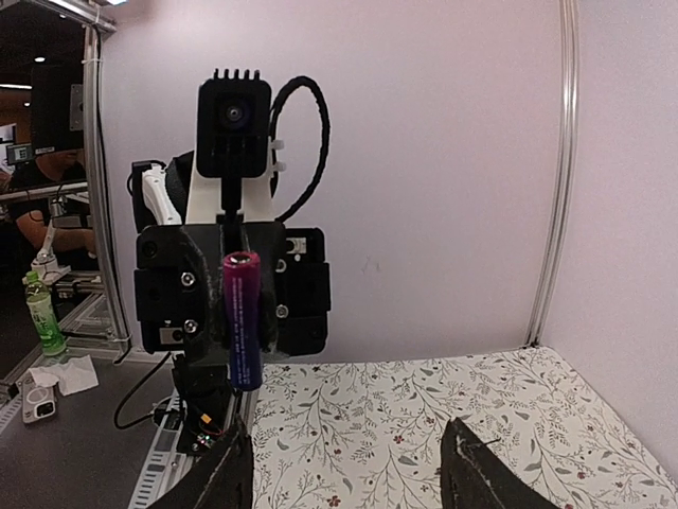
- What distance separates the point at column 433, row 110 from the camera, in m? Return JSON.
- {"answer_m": 0.666}
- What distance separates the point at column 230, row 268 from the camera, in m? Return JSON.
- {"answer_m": 0.090}
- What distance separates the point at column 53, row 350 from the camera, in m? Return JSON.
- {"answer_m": 0.663}
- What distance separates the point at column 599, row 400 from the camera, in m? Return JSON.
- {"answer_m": 0.579}
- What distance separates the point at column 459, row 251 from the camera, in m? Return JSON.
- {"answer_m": 0.767}
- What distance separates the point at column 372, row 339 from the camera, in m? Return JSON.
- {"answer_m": 0.814}
